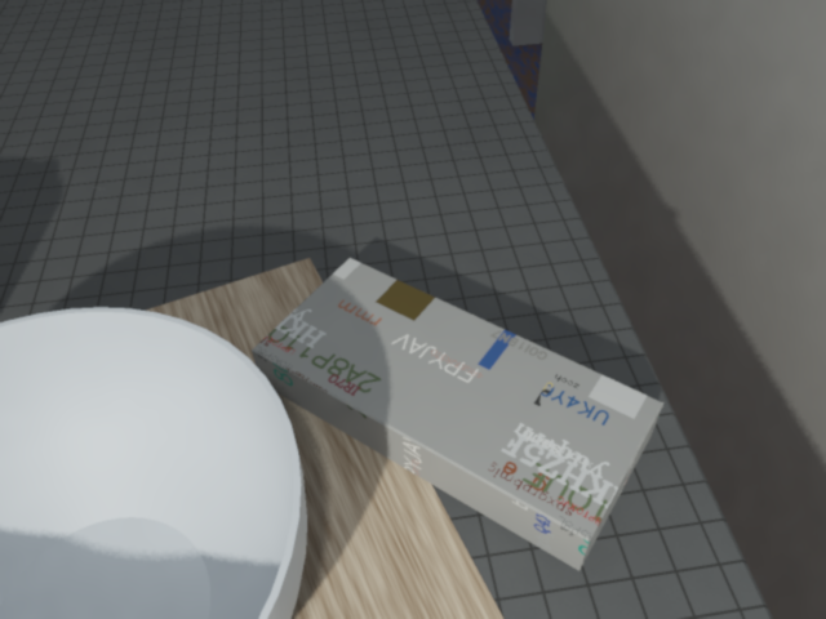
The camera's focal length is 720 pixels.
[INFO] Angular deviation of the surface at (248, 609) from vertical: 46°
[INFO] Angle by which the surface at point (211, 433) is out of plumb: 34°
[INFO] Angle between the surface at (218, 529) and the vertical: 54°
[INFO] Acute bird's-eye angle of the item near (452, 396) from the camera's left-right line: 34°
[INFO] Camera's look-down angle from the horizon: 47°
